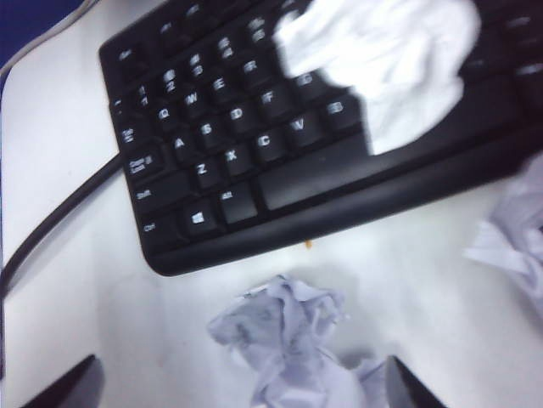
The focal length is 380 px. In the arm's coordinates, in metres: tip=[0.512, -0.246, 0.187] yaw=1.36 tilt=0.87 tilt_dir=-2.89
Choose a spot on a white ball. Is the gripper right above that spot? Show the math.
White ball: pixel (285, 340)
Where the gripper would land: (348, 337)
Offset right in the picture ~ -0.026 m
Offset up in the picture ~ -0.002 m
Picture right, in the arm's axes = (cos(yaw), sin(yaw)) = (cos(1.36), sin(1.36)) = (0.209, 0.978)
Picture up, in the arm's axes = (-sin(yaw), cos(yaw)) = (-0.978, 0.209)
Move = offset right * picture right + offset up * picture up = -0.026 * (0.209, 0.978) + (-0.002) * (-0.978, 0.209) = (-0.003, -0.026) m
New position = tip + move = (0.512, -0.246) + (-0.003, -0.026) = (0.509, -0.272) m
Length of the move = sqrt((-0.003)**2 + (-0.026)**2) = 0.026 m
Lined up (within 0.02 m)? 0.026 >= 0.02, so no
